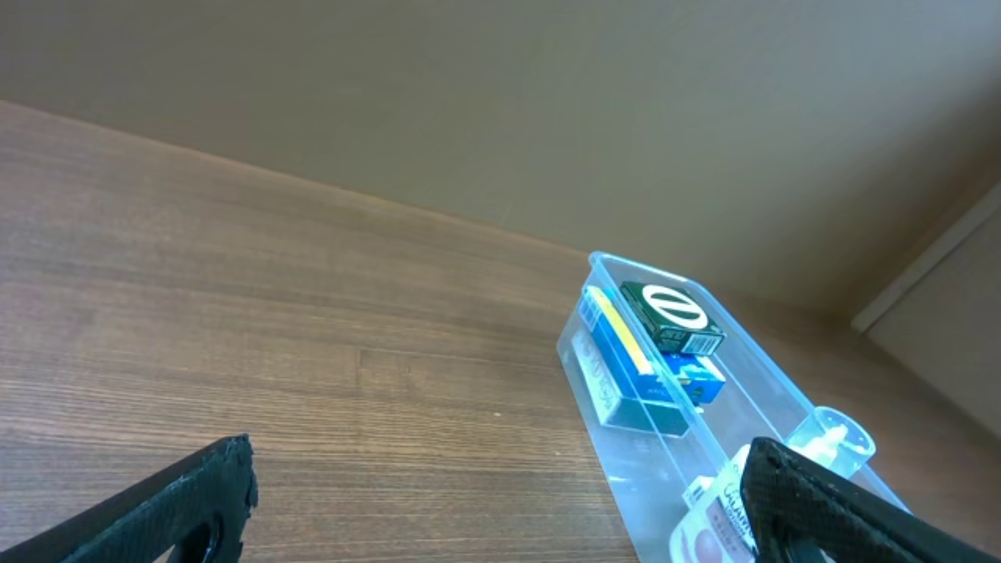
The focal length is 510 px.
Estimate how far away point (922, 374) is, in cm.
86.4
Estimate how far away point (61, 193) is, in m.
0.39
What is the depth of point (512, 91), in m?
0.57
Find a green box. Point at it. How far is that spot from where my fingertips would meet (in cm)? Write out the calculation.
Where the fingertips would meet: pixel (497, 462), depth: about 9.5 cm
Green box: pixel (682, 330), depth: about 38.2 cm
Ahead = object depth - fingertip depth = 38.2 - 9.5 = 28.7 cm
Right of the fingertips: about 13.6 cm
Down from the fingertips: about 0.2 cm
Total distance = sqrt(ahead^2 + right^2 + down^2) = sqrt(28.7^2 + 13.6^2 + 0.2^2) = 31.8 cm
